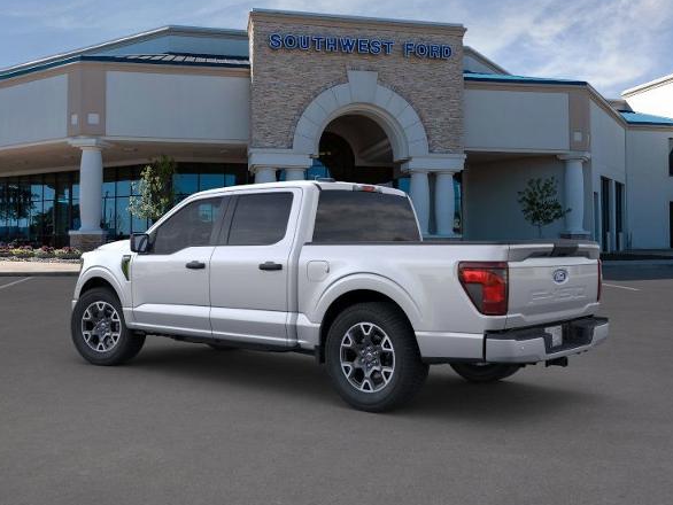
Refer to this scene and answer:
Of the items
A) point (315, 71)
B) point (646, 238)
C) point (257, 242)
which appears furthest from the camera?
point (646, 238)

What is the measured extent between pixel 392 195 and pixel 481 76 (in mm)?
27621

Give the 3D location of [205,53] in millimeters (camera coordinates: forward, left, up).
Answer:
(40415, 7471, 11322)

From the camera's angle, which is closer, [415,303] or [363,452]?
[363,452]

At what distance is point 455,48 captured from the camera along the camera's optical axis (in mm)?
30266

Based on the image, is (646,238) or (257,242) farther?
(646,238)

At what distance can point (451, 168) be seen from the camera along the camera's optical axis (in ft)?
99.5

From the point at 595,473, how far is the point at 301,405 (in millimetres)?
2598

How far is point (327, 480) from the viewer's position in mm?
4222

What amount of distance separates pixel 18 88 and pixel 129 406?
96.4ft

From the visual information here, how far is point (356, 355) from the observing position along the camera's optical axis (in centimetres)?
601

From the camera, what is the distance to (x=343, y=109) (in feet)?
97.4

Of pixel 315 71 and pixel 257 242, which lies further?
pixel 315 71

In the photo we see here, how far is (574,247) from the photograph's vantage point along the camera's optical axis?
20.0 feet

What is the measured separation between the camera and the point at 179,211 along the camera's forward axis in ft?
25.0

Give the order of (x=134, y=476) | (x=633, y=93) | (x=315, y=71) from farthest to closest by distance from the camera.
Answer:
(x=633, y=93)
(x=315, y=71)
(x=134, y=476)

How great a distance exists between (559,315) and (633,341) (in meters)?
4.42

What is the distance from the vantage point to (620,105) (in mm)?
52375

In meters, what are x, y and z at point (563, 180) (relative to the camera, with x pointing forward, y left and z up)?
(33.95, -10.84, 3.43)

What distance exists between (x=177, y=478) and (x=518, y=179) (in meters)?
33.7

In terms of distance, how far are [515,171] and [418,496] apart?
33853mm

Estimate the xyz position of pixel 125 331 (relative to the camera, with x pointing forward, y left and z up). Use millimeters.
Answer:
(7874, 2324, -867)

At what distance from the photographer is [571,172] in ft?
109
